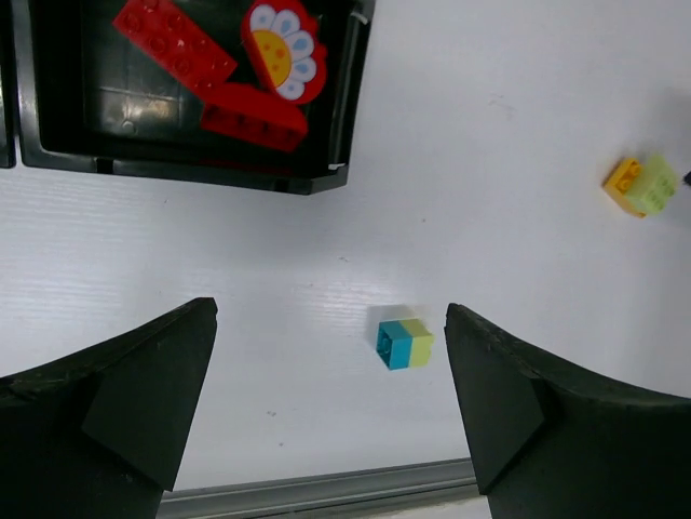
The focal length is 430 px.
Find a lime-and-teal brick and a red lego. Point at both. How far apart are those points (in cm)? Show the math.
Lime-and-teal brick: pixel (404, 341), depth ≈ 37.0 cm
Red lego: pixel (154, 24), depth ≈ 23.8 cm
Difference in the image plane ≈ 25.8 cm
Depth difference = 37.0 − 23.8 = 13.2 cm
Distance = √(difference in the image plane² + depth difference²) = √(25.8² + 13.2²) = 29.0 cm
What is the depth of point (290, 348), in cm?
37.3
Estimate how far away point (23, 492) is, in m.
0.066
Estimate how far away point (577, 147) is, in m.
0.390
